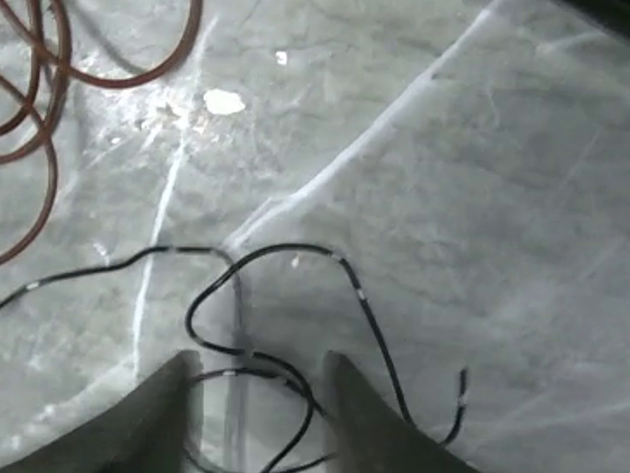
Q1. Estimate the distance between the camera and the point at column 157, row 119.
a) 21.8 centimeters
b) 32.3 centimeters
c) 14.7 centimeters
d) 9.9 centimeters
A1. c

Q2. Work out how far the point at column 292, row 313 is from the point at column 157, row 119.
a) 5.3 centimeters
b) 9.8 centimeters
A2. a

Q3. how far away is the point at column 123, row 252 from the camera in this shot
a) 15.8 centimeters
b) 27.9 centimeters
c) 8.9 centimeters
A3. a

Q4. Distance of the point at column 413, row 57 from the lens?
a) 30.2 centimeters
b) 13.7 centimeters
c) 66.3 centimeters
d) 6.2 centimeters
A4. b

Q5. Tell me the distance between the camera and the point at column 447, row 204.
a) 14.6 centimeters
b) 9.9 centimeters
c) 6.8 centimeters
d) 4.6 centimeters
A5. a

Q6. Tell me how far into the scene the point at column 299, row 104 sits, measured from the camera.
a) 14.3 centimeters
b) 7.0 centimeters
A6. a

